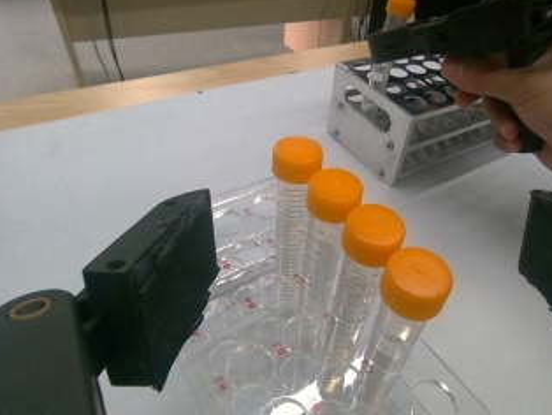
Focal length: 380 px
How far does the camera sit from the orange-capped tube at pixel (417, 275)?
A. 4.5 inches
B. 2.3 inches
A
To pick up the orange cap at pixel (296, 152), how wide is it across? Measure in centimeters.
1.9 centimeters.
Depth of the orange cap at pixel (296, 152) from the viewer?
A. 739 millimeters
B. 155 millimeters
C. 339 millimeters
B
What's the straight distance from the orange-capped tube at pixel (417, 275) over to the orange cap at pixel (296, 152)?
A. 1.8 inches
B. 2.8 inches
B
